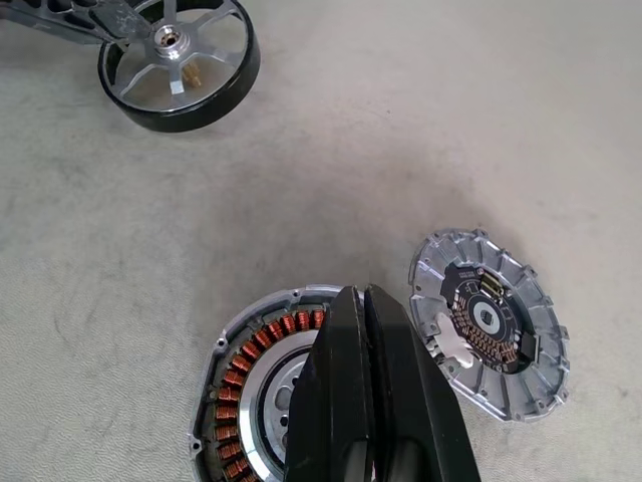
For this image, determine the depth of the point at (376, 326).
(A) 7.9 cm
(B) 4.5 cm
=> A
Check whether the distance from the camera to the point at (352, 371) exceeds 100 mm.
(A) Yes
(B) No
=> B
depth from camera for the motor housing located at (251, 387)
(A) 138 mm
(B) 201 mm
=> A
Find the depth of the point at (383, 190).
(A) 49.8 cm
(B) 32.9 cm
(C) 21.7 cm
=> C
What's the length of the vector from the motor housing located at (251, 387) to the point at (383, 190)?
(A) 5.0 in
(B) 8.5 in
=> A
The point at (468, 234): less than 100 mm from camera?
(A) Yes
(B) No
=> B
